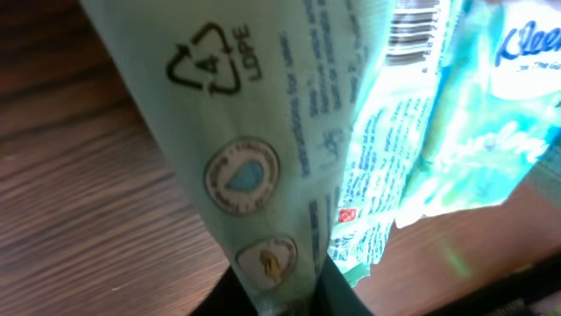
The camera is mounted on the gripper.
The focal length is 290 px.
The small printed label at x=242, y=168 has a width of 0.015 m.
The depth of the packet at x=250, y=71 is 0.047 m.
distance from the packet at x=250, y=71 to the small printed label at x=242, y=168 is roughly 0.017 m
